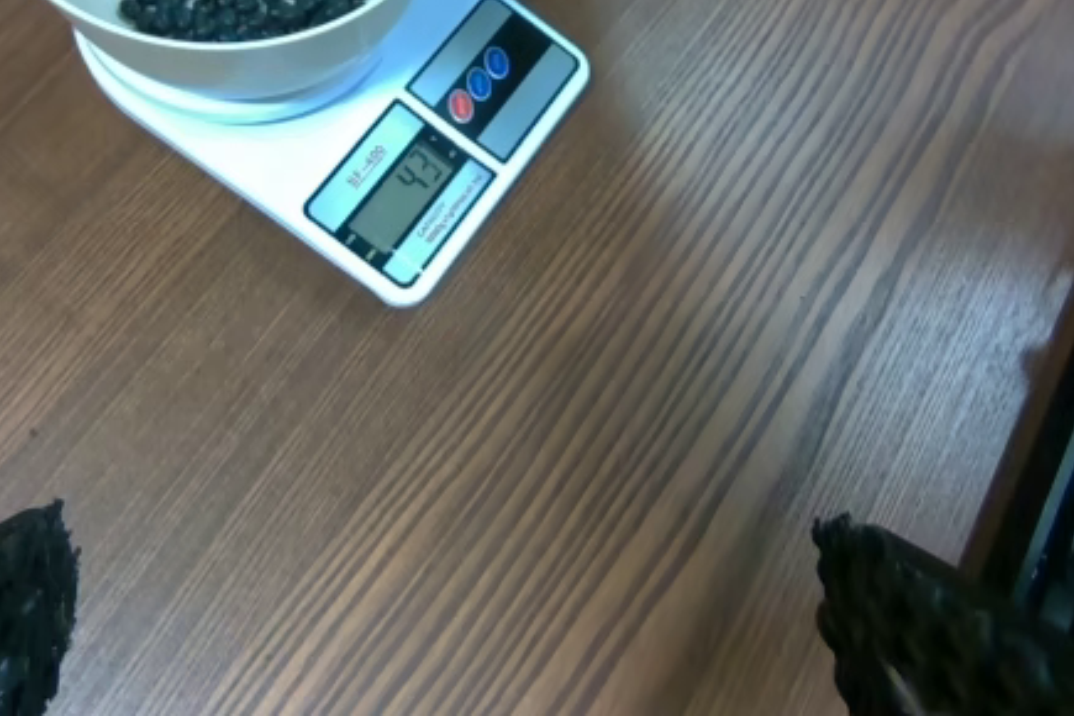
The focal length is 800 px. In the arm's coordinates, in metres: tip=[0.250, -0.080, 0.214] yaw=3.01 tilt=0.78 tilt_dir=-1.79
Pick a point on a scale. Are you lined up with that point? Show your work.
Scale: at (524, 102)
Where the gripper would land if lowered vertically: (409, 543)
Offset right in the picture ≈ 0.047 m
Offset up in the picture ≈ 0.190 m
Picture right, in the arm's axes = (cos(yaw), sin(yaw)) = (cos(3.01), sin(3.01)) = (-0.991, 0.131)
Picture up, in the arm's axes = (-sin(yaw), cos(yaw)) = (-0.131, -0.991)
Move = offset right * picture right + offset up * picture up = 0.047 * (-0.991, 0.131) + 0.190 * (-0.131, -0.991) = (-0.071, -0.182) m
New position = tip + move = (0.250, -0.080) + (-0.071, -0.182) = (0.179, -0.262) m
Distance to move = sqrt((-0.071)^2 + (-0.182)^2) = 0.195 m
Lined up (within 0.02 m)? 0.195 >= 0.02, so no
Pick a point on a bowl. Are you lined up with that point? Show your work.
Bowl: at (267, 55)
Where the gripper would land if lowered vertically: (409, 543)
Offset right in the picture ≈ -0.054 m
Offset up in the picture ≈ 0.153 m
Picture right, in the arm's axes = (cos(yaw), sin(yaw)) = (cos(3.01), sin(3.01)) = (-0.991, 0.131)
Picture up, in the arm's axes = (-sin(yaw), cos(yaw)) = (-0.131, -0.991)
Move = offset right * picture right + offset up * picture up = -0.054 * (-0.991, 0.131) + 0.153 * (-0.131, -0.991) = (0.033, -0.159) m
New position = tip + move = (0.250, -0.080) + (0.033, -0.159) = (0.283, -0.239) m
Distance to move = sqrt(0.033^2 + (-0.159)^2) = 0.162 m
Lined up (within 0.02 m)? 0.162 >= 0.02, so no
